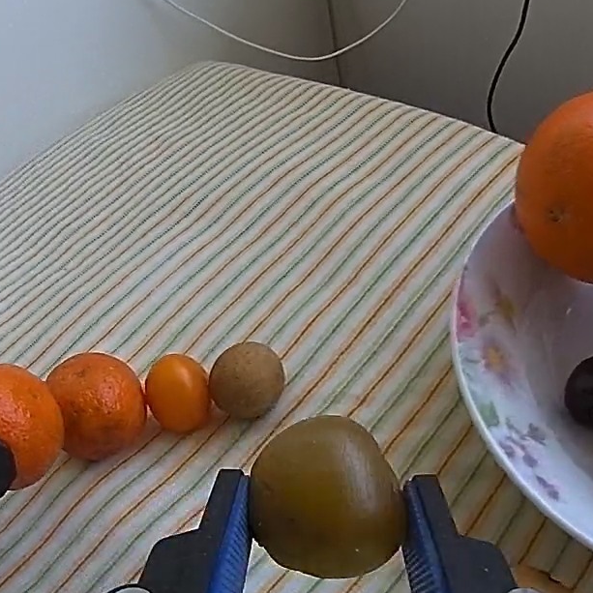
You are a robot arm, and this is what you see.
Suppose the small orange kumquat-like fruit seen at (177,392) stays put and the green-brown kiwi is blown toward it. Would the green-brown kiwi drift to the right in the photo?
No.
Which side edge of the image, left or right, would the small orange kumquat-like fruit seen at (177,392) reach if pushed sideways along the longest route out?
Right.
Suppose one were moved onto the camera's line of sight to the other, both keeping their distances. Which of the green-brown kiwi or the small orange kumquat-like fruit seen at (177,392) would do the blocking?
The green-brown kiwi.
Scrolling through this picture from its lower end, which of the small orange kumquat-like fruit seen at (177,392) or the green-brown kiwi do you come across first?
The green-brown kiwi.
